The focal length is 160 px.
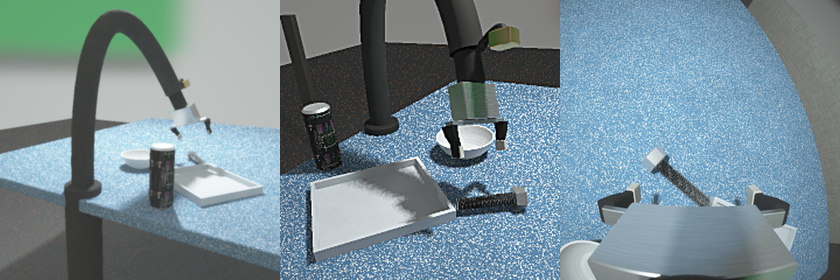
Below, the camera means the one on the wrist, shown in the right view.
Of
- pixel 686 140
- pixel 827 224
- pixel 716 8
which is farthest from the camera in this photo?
pixel 716 8

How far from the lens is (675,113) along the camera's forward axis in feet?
0.871

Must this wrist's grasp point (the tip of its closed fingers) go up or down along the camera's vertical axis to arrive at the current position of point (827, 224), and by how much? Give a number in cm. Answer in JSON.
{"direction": "down", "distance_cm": 19.2}

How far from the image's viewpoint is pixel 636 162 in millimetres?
222

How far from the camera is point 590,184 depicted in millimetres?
188

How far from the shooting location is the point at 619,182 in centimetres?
20.5

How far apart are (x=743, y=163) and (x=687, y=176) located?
4.18 inches

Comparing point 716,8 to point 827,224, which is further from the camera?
point 716,8

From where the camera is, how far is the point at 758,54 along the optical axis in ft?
1.353

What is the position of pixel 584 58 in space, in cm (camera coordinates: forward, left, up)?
(23.6, 23.0, 16.3)

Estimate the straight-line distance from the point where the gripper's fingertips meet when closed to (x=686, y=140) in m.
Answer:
0.125

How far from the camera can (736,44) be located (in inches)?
15.38

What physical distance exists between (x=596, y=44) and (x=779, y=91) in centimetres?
45.9

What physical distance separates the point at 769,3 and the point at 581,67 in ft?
3.044

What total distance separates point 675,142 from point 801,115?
1.191 feet

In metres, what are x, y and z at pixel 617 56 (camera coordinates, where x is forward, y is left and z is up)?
(0.261, 0.163, 0.166)

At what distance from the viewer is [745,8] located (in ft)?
1.748

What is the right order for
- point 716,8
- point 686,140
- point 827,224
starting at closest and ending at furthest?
point 686,140
point 827,224
point 716,8

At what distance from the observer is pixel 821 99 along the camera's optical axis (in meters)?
0.496

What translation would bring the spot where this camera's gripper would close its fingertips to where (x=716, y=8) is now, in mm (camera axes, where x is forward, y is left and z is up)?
(298, -70, 517)

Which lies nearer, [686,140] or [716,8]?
[686,140]

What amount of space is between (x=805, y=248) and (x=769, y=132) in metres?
0.311

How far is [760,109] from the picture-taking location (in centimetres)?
33.7

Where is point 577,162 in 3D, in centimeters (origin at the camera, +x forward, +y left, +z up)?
(19.0, 18.0, -3.3)

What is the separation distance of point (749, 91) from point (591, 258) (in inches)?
14.62
